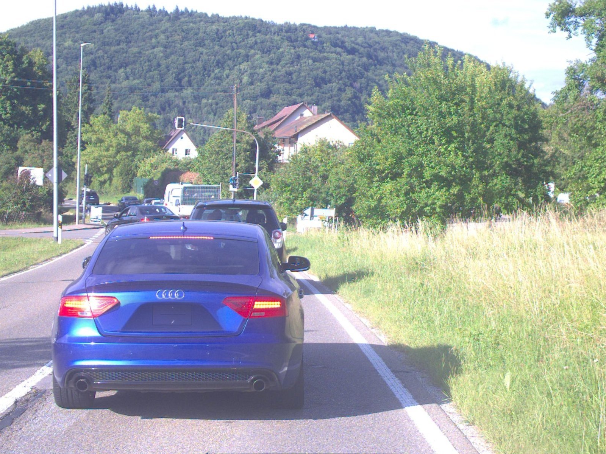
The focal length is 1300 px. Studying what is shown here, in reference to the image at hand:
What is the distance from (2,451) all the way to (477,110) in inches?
1348

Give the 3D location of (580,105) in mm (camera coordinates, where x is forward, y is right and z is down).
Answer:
(39639, 8462, -3688)

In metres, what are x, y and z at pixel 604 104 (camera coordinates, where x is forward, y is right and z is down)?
(38.96, 9.04, -3.65)

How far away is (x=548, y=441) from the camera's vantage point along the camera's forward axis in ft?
25.9

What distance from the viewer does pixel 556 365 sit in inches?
423

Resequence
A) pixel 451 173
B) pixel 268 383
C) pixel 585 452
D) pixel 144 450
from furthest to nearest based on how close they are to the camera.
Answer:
1. pixel 451 173
2. pixel 268 383
3. pixel 144 450
4. pixel 585 452

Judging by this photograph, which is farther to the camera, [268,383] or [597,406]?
[268,383]

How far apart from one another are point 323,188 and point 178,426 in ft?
214

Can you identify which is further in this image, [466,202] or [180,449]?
[466,202]

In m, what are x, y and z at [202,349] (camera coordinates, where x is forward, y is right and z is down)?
(8.54, -0.66, 0.81)

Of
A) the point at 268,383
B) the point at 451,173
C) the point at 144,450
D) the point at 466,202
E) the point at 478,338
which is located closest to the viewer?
the point at 144,450

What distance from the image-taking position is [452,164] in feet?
134

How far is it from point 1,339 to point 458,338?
5.00 meters

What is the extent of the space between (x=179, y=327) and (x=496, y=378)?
124 inches

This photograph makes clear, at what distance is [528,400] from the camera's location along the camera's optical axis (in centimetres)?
938

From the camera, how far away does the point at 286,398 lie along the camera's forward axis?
899 cm

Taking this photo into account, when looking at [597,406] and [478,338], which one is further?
[478,338]

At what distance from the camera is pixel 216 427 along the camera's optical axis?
29.6 feet

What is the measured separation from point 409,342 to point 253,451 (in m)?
6.13

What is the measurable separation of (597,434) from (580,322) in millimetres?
6686

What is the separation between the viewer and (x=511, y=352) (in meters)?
11.8

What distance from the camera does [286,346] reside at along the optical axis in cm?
863

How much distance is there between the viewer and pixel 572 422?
28.0ft
